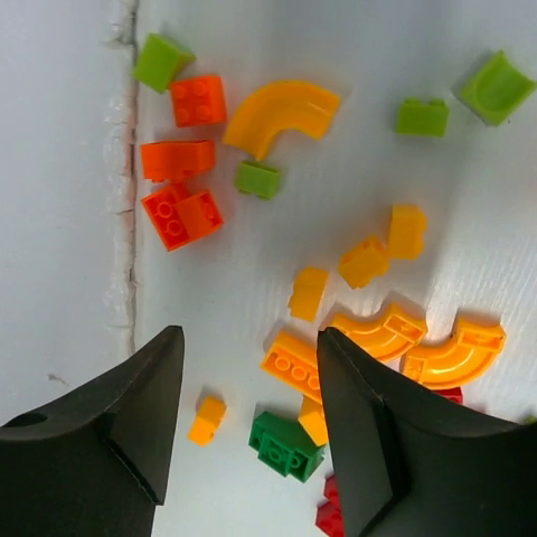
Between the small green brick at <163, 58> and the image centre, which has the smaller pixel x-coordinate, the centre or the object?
the object

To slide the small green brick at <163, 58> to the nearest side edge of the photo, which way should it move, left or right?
left

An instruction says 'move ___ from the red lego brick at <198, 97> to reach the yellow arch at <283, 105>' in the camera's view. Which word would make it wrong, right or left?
left

